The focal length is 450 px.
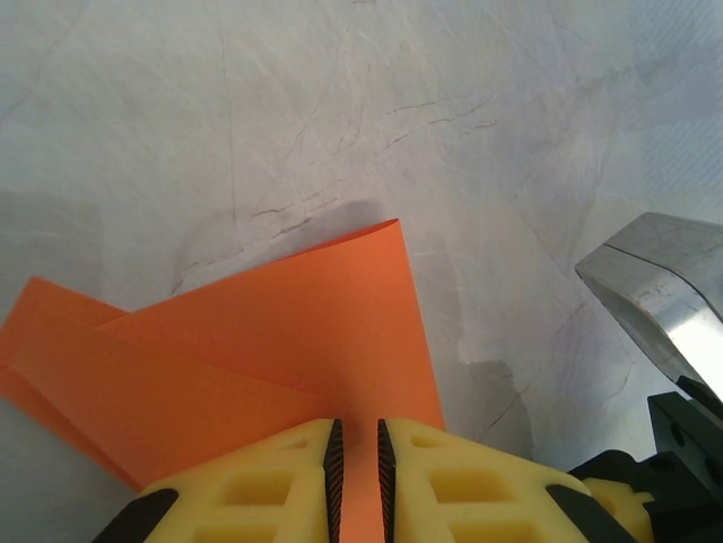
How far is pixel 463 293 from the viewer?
12.4 centimetres

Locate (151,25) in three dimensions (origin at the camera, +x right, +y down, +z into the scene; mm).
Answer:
(-34, -42, 74)

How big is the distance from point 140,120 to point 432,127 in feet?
0.23

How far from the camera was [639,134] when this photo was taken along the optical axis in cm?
20.1

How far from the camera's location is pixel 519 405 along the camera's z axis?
14.2 cm

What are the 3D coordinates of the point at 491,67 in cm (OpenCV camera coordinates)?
(4.1, -6.2, 13.2)

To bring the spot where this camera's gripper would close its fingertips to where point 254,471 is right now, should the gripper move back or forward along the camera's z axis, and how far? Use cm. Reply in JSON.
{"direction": "back", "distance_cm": 2.4}

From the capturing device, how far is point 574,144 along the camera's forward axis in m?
0.16

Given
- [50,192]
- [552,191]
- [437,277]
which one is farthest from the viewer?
[552,191]

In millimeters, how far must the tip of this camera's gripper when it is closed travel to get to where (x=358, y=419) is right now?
5

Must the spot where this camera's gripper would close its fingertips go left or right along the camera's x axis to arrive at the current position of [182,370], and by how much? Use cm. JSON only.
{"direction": "left", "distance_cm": 3.0}

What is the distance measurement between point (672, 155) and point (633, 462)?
0.582ft

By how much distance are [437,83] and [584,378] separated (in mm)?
124

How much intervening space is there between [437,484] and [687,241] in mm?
71

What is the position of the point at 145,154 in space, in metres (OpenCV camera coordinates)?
(-0.035, -0.020, 0.073)

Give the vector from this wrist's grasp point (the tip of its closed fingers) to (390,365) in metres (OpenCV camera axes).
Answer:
(0.007, -0.014, 0.007)

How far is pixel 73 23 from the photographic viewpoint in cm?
6.7

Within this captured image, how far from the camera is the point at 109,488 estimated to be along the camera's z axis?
0.07 m

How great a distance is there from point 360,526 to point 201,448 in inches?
1.81

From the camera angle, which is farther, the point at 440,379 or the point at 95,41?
the point at 440,379

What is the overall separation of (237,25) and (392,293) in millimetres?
62

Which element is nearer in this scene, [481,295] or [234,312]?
[234,312]

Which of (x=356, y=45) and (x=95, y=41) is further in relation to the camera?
(x=356, y=45)

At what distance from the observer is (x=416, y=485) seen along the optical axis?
0.207ft

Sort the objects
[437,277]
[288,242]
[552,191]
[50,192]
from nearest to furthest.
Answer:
[50,192], [288,242], [437,277], [552,191]

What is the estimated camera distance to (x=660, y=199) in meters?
0.22

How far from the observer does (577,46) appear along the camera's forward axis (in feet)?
0.54
